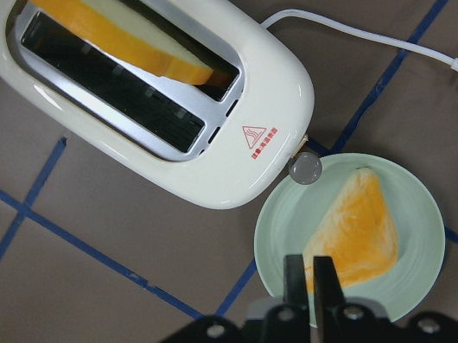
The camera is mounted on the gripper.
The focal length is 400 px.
What is the depth gap between the gripper fingertips and the knob @ (x=304, y=169), along the approach direction only?
a: 84 millimetres b: 128 millimetres c: 194 millimetres d: 293 millimetres
Answer:
b
aim check on the knob @ (x=304, y=169), tolerance 11 millimetres
a: No b: Yes
Answer:
a
